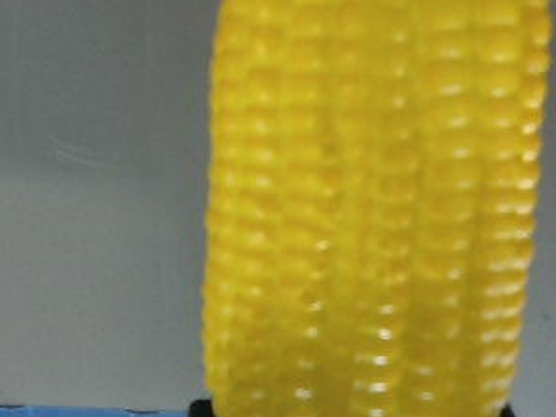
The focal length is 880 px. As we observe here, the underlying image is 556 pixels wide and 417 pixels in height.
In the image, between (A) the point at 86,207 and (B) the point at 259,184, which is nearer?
(B) the point at 259,184

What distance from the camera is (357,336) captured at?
0.431 feet

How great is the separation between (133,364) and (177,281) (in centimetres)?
2.9

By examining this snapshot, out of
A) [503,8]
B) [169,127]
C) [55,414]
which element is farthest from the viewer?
[55,414]

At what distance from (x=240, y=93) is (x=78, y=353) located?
14.8cm

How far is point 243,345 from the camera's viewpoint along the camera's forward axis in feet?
0.45

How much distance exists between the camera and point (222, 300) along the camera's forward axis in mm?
137

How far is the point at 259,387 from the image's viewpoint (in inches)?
5.40

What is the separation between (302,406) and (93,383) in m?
0.14

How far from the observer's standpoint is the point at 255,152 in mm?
129

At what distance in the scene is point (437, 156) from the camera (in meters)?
0.12

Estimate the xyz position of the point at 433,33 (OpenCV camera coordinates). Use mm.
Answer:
(22, -24, 120)

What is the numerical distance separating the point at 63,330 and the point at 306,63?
15.5cm

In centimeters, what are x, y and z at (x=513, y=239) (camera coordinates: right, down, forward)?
(3.5, 0.5, 13.0)

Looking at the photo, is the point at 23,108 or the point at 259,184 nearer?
the point at 259,184

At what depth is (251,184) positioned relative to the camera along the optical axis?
0.426ft

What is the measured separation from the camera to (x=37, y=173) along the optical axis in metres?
0.24

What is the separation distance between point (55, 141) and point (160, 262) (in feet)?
0.14

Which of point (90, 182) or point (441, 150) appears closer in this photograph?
point (441, 150)

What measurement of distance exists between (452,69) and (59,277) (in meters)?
0.16

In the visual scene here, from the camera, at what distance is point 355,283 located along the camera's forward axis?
129 mm

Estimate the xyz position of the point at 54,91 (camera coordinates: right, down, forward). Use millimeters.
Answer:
(-59, -31, 230)

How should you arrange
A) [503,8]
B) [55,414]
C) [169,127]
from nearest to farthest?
1. [503,8]
2. [169,127]
3. [55,414]
